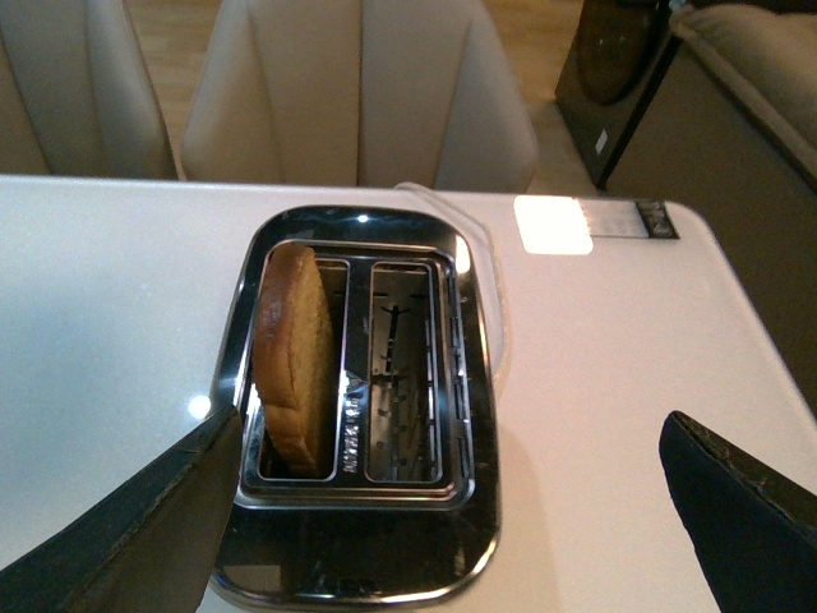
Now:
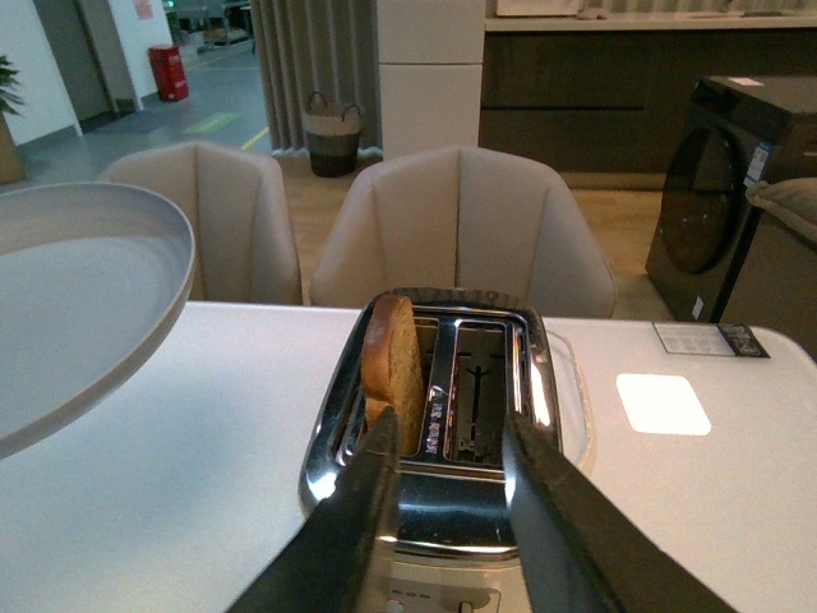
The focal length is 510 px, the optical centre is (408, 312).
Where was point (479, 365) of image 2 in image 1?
[397, 305]
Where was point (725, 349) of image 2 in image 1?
[640, 230]
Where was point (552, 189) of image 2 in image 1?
[474, 23]
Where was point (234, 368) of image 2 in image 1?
[95, 272]
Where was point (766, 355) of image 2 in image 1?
[676, 236]
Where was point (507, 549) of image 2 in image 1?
[442, 592]
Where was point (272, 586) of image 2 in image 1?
on the gripper
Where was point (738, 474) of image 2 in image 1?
[640, 369]
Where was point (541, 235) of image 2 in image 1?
[459, 84]
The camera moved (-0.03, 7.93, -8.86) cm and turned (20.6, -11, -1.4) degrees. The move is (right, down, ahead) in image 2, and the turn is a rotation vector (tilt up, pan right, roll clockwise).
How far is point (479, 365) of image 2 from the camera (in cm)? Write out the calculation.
Same point in image 1: (397, 305)
Lens distortion: small
Without the rotation = (397, 305) rotated by (-20.6, 11, 1.4) degrees = (497, 499)
Parallax in y = 499 - 365 = 134 px
Pixels from centre = 499 - 312 = 187 px
Depth = (focal length × move down - pixels from centre × move ahead) / parallax = (510 × 7.93 - 187 × (-8.86)) / 134 = (4044.3 - (-1656.82)) / 134 = 5701.12 / 134 = 42.5 cm
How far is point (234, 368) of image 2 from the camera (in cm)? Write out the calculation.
Same point in image 1: (95, 272)
Lens distortion: small
Without the rotation = (95, 272) rotated by (-20.6, 11, 1.4) degrees = (209, 449)
Parallax in y = 449 - 368 = 81 px
Pixels from centre = 449 - 312 = 137 px
Depth = (focal length × move down - pixels from centre × move ahead) / parallax = (510 × 7.93 - 137 × (-8.86)) / 81 = (4044.3 - (-1213.82)) / 81 = 5258.12 / 81 = 64.9 cm
